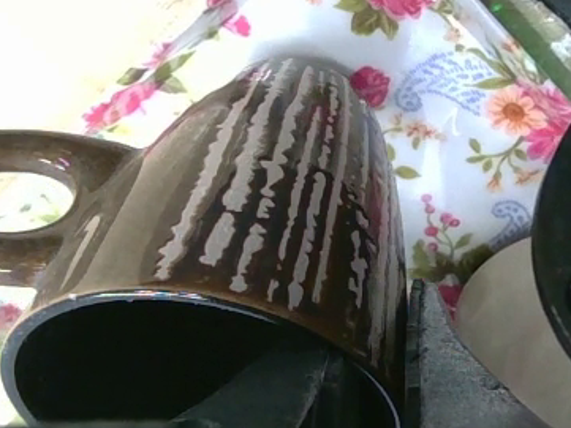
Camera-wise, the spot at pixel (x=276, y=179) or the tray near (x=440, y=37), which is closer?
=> the spot at pixel (x=276, y=179)
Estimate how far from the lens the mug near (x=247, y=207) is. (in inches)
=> 4.5 inches
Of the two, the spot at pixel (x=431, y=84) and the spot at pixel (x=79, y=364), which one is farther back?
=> the spot at pixel (x=431, y=84)
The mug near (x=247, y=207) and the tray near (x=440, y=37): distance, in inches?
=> 3.2 inches
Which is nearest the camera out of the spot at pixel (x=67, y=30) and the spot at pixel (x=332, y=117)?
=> the spot at pixel (x=332, y=117)
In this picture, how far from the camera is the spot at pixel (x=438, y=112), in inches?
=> 7.1 inches
